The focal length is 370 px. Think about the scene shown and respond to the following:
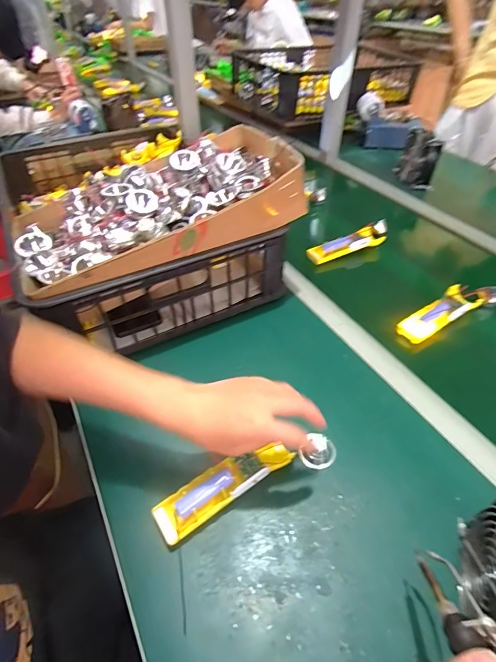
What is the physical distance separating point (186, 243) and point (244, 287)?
16.8 centimetres

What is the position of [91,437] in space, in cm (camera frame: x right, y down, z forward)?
(-19.8, 13.5, 46.8)

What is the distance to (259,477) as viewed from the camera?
40.9 centimetres

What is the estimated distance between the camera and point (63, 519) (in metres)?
0.483

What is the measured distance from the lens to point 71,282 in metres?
0.460

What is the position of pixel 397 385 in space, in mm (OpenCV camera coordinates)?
(218, 80, 538)

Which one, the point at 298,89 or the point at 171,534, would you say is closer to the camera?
the point at 171,534

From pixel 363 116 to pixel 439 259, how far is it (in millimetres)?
603

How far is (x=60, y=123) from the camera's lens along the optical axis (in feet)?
3.501

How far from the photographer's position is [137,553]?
0.388 m

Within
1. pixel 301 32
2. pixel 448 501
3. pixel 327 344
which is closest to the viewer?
pixel 448 501

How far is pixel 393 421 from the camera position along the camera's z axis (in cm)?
50.0

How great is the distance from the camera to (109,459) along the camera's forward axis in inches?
18.43

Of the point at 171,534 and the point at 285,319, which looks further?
the point at 285,319

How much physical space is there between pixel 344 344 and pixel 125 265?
0.340 m

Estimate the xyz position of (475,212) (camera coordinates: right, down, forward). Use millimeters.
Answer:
(640, -333, 1040)

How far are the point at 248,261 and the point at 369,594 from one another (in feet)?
1.444

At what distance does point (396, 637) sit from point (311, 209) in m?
0.846

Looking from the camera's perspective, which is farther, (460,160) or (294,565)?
(460,160)

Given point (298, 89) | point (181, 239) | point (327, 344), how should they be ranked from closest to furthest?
point (181, 239) → point (327, 344) → point (298, 89)

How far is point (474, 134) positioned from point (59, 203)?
4.436 feet

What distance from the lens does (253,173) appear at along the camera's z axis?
56.6cm

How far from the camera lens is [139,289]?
0.511 metres
